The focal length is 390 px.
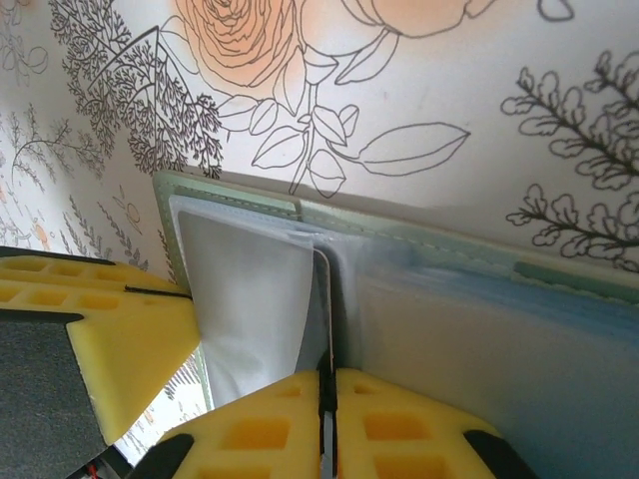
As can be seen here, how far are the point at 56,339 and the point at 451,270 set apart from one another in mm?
90

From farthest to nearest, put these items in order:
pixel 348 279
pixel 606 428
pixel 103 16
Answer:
pixel 103 16, pixel 348 279, pixel 606 428

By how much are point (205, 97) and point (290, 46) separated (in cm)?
3.0

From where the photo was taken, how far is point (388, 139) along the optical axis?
2.69 inches

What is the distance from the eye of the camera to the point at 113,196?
145mm

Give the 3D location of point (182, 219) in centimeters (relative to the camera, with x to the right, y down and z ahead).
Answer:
(-4.2, -0.6, 11.7)

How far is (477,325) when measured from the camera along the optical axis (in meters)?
0.070

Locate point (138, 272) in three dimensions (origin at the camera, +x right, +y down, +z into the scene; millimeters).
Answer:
(-64, 12, 135)

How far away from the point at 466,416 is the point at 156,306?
8.7 centimetres

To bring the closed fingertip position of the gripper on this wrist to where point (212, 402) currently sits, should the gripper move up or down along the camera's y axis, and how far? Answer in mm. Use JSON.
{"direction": "down", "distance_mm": 31}

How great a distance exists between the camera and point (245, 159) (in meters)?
0.093

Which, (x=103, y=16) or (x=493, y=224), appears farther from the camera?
(x=103, y=16)

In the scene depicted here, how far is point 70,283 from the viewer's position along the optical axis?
11.5 cm

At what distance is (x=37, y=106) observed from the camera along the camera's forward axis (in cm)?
15.9

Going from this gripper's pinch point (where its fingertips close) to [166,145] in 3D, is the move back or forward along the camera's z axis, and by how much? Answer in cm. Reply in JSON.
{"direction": "forward", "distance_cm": 1.8}

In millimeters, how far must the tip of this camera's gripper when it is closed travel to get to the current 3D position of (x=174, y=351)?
53

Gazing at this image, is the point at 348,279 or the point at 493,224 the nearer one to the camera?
the point at 493,224

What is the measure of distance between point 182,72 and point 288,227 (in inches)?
1.85

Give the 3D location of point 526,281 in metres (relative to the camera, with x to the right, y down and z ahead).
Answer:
(0.034, 0.007, 0.064)

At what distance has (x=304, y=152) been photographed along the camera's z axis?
0.081 m

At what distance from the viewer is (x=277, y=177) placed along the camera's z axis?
0.290 ft

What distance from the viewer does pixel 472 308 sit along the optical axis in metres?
0.070

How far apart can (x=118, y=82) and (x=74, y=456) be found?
10.4 cm

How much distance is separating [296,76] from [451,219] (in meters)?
0.040

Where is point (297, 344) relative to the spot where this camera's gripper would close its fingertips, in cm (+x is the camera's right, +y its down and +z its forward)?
(-0.8, -0.8, 1.0)

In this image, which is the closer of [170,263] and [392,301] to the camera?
[392,301]

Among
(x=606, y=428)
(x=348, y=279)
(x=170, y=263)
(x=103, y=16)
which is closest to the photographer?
(x=606, y=428)
